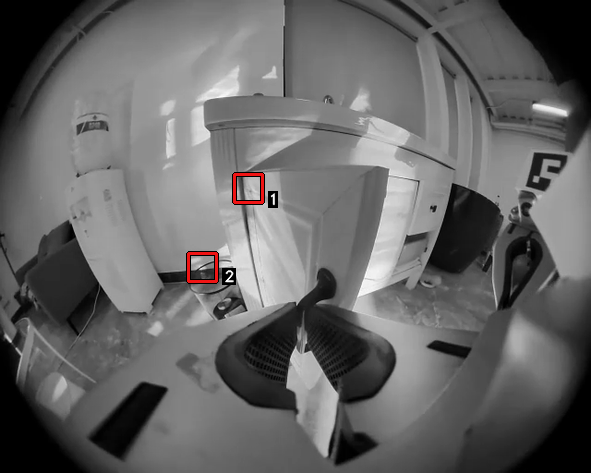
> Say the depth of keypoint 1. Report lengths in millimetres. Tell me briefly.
Looks like 269 mm.
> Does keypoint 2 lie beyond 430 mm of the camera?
Yep
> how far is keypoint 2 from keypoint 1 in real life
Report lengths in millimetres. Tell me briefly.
About 833 mm, straight-line.
